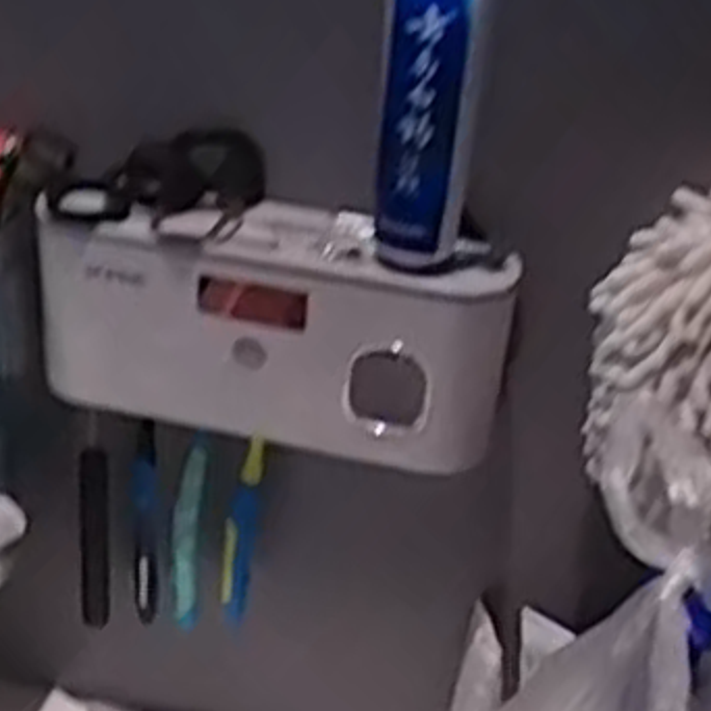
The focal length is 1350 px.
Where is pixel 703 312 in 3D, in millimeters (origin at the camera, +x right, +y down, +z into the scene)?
(138, -16, 549)

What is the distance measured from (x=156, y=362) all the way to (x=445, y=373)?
13.3 centimetres

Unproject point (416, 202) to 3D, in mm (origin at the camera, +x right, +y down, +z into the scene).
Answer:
(24, -62, 555)

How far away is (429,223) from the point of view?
55.7 centimetres

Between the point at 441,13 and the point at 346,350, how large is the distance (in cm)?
14.8

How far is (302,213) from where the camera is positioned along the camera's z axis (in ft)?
2.032

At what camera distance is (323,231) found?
0.619 m

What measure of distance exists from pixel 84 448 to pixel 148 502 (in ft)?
0.142

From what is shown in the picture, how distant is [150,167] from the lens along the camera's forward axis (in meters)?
0.630

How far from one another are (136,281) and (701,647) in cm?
28.2

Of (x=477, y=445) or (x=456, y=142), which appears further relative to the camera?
(x=477, y=445)

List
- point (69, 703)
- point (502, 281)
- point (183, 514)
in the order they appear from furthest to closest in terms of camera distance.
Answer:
point (69, 703)
point (183, 514)
point (502, 281)

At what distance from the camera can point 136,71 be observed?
0.628 metres

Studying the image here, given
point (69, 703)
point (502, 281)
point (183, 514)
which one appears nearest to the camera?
point (502, 281)

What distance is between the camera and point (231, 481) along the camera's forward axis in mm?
672

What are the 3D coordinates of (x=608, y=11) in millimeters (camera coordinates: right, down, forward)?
(101, -138, 563)

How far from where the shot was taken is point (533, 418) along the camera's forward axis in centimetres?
71.1

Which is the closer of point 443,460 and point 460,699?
point 443,460

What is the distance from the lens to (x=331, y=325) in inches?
22.90

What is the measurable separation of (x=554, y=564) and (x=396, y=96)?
309mm

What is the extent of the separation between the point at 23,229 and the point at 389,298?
0.178 m

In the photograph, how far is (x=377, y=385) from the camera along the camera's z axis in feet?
1.946

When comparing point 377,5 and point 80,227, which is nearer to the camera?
point 377,5
